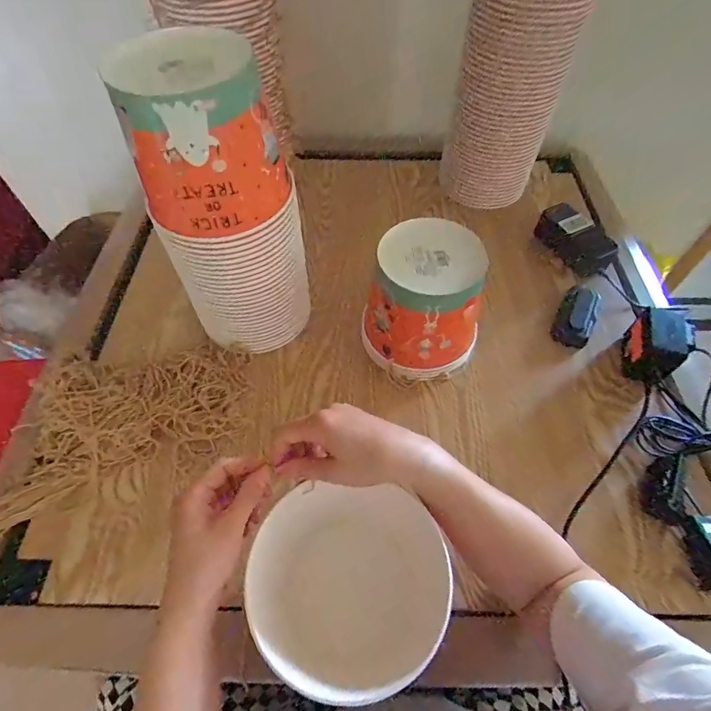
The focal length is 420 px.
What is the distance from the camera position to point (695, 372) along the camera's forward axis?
0.574m

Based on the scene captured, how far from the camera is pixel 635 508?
1.565 ft

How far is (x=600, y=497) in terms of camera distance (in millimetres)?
488

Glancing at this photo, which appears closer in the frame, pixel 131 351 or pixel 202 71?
pixel 202 71

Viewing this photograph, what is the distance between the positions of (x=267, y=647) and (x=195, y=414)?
297 millimetres

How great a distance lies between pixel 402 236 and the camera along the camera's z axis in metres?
0.520

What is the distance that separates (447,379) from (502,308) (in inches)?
6.09

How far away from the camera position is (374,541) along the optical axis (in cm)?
46.0

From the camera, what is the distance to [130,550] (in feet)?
1.524

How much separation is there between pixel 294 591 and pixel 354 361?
295 mm

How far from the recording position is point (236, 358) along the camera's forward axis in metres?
0.587

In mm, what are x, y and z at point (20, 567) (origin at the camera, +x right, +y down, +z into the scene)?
(-360, 228, 452)

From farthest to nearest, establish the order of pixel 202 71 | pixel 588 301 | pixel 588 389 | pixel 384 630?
pixel 588 301 → pixel 588 389 → pixel 384 630 → pixel 202 71

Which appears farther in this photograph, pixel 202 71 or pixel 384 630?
pixel 384 630

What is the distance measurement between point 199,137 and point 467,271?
31.4 cm

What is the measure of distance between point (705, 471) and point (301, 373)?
51.3 cm

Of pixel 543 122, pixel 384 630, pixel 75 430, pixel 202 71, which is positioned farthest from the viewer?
pixel 543 122

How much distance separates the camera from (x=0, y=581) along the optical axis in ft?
1.461

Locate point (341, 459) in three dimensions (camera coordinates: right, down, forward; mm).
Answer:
(-11, 83, 336)

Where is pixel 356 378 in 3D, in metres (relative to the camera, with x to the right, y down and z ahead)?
(0.002, 0.032, 0.588)

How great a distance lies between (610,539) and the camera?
0.474 meters

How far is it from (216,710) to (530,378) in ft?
1.629

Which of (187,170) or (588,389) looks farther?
(588,389)
